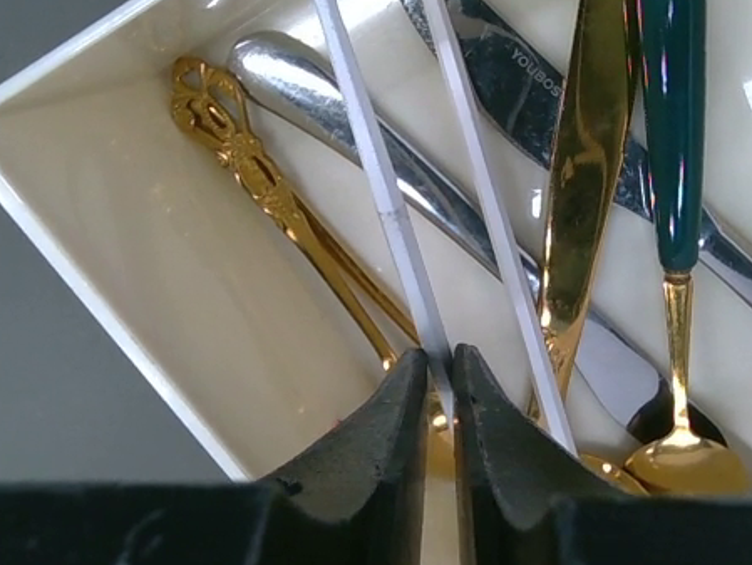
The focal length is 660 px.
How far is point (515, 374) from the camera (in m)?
0.207
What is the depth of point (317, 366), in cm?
18.4
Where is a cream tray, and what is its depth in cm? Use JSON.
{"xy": [89, 217], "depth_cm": 12.8}
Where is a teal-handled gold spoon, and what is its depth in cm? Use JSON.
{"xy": [667, 99], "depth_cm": 16.5}
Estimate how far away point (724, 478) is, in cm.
21.3
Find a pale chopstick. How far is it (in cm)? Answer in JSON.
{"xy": [365, 133], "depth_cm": 14.1}
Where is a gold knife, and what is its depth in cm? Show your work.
Position in the image: (592, 116)
Edges: (556, 125), (627, 136)
Size in pixels = sqrt((627 - 556)^2 + (136 - 125)^2) = 72 px
Physical size ≈ 1.9 cm
Depth = focal length * physical size / size in pixels = 660 * 1.9 / 72 = 17.4 cm
